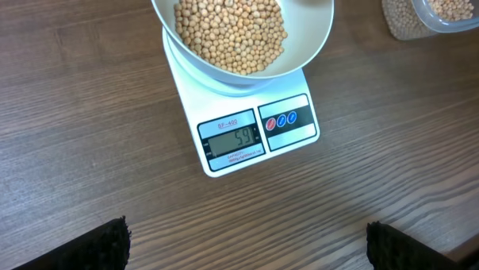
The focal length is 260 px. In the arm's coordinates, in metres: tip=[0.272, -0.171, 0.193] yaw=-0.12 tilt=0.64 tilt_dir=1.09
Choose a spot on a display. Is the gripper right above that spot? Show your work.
Display: pixel (231, 142)
Spot straight below the gripper: (206, 197)
Offset right in the picture ≈ 0.024 m
Offset up in the picture ≈ 0.061 m
Picture right, in the arm's axes = (cos(yaw), sin(yaw)) = (cos(-0.12), sin(-0.12)) = (0.993, -0.120)
Picture up, in the arm's axes = (-sin(yaw), cos(yaw)) = (0.120, 0.993)
Move = offset right × picture right + offset up × picture up = 0.024 × (0.993, -0.120) + 0.061 × (0.120, 0.993) = (0.031, 0.058) m
New position = tip + move = (0.272, -0.171) + (0.031, 0.058) = (0.303, -0.113) m
Distance to move = √(0.031² + 0.058²) = 0.066 m
Lined up (within 0.02 m)? 0.066 ≥ 0.02, so no
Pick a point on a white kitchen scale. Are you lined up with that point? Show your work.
White kitchen scale: pixel (237, 103)
Spot straight below the gripper: (206, 197)
Offset right in the picture ≈ 0.029 m
Offset up in the picture ≈ 0.105 m
Picture right, in the arm's axes = (cos(yaw), sin(yaw)) = (cos(-0.12), sin(-0.12)) = (0.993, -0.120)
Picture up, in the arm's axes = (-sin(yaw), cos(yaw)) = (0.120, 0.993)
Move = offset right × picture right + offset up × picture up = 0.029 × (0.993, -0.120) + 0.105 × (0.120, 0.993) = (0.041, 0.101) m
New position = tip + move = (0.272, -0.171) + (0.041, 0.101) = (0.313, -0.070) m
Distance to move = √(0.041² + 0.101²) = 0.109 m
Lined up (within 0.02 m)? 0.109 ≥ 0.02, so no
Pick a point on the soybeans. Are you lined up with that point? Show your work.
Soybeans: pixel (230, 32)
Spot straight below the gripper: (206, 197)
Offset right in the picture ≈ 0.014 m
Offset up in the picture ≈ 0.172 m
Picture right, in the arm's axes = (cos(yaw), sin(yaw)) = (cos(-0.12), sin(-0.12)) = (0.993, -0.120)
Picture up, in the arm's axes = (-sin(yaw), cos(yaw)) = (0.120, 0.993)
Move = offset right × picture right + offset up × picture up = 0.014 × (0.993, -0.120) + 0.172 × (0.120, 0.993) = (0.035, 0.169) m
New position = tip + move = (0.272, -0.171) + (0.035, 0.169) = (0.307, -0.002) m
Distance to move = √(0.035² + 0.169²) = 0.173 m
Lined up (within 0.02 m)? 0.173 ≥ 0.02, so no
